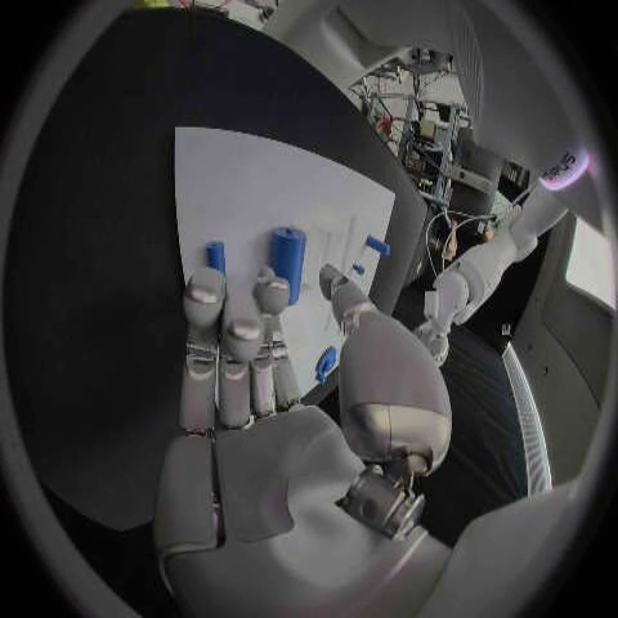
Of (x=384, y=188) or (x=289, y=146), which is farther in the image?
(x=384, y=188)

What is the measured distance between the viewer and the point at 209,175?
10.0 centimetres

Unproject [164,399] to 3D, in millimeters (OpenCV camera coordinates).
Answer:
(-159, 83, 145)

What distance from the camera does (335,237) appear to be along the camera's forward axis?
228 mm

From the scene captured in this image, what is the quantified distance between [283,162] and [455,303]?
0.454 meters

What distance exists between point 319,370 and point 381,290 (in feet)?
0.925

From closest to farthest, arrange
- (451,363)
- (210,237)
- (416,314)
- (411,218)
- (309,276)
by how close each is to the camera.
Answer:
(210,237) < (309,276) < (411,218) < (451,363) < (416,314)

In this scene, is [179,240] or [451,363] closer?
[179,240]

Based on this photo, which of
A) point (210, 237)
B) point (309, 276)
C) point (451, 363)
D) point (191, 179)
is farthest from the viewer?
point (451, 363)

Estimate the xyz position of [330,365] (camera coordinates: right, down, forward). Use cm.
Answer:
(5.7, 10.4, 37.9)

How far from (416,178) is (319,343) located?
4.621ft

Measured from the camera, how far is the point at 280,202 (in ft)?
0.494

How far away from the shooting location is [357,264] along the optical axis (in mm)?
295

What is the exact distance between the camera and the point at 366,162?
20.9 centimetres

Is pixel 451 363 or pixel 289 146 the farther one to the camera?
pixel 451 363

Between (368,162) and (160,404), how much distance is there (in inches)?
14.83

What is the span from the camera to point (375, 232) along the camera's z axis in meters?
0.303

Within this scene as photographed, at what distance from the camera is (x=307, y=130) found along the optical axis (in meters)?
0.134

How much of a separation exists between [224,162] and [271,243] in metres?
0.075

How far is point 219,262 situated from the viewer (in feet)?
0.391

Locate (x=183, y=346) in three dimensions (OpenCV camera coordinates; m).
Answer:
(-0.122, 0.031, 0.146)

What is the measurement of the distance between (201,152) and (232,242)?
64 millimetres

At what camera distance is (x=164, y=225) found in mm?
96
